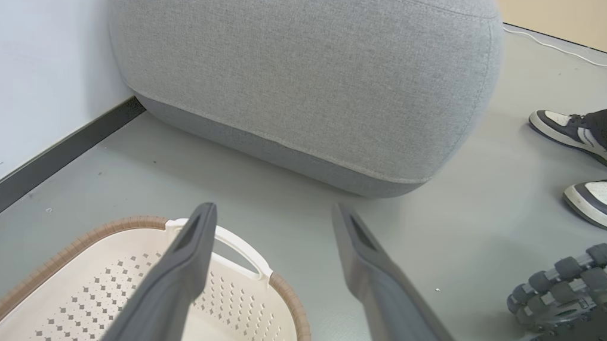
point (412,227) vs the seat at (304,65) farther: point (412,227)
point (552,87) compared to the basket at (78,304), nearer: basket at (78,304)
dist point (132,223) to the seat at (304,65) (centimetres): 25
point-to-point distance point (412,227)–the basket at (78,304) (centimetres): 48
